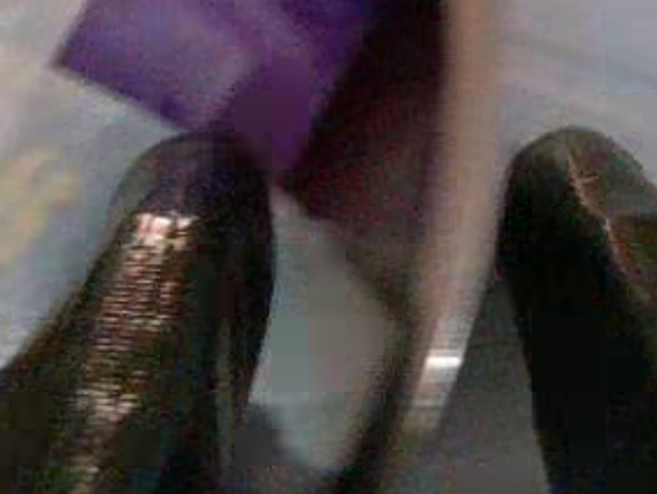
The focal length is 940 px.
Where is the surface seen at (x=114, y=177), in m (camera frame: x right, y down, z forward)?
(-0.024, -0.008, 0.106)

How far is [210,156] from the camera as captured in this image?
90mm

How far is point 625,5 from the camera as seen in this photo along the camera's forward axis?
10.5 cm

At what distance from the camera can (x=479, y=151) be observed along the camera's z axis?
88 millimetres

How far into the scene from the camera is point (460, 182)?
0.087m

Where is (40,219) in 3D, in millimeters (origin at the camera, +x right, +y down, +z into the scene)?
(-33, -3, 107)

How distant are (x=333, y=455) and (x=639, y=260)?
33mm

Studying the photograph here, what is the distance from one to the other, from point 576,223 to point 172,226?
3.3cm

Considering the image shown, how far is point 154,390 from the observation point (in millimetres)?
63

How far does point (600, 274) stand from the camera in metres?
0.074

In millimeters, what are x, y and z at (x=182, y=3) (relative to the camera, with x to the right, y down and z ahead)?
(-17, -28, 107)

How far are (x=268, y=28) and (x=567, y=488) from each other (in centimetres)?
5.7

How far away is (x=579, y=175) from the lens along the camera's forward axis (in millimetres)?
81

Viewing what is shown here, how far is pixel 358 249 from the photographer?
9.7 centimetres

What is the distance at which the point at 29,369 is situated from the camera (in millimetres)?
64
